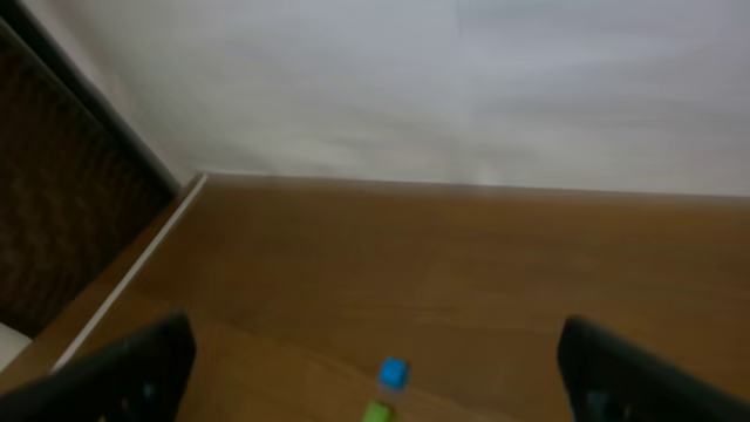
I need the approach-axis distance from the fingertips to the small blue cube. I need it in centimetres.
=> About 26.8cm
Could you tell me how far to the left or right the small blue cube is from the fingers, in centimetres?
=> Right 2.2cm
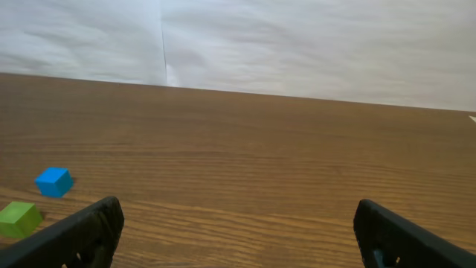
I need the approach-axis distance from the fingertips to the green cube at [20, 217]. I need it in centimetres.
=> About 10.7cm
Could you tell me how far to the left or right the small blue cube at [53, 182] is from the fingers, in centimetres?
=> Left 23.4cm
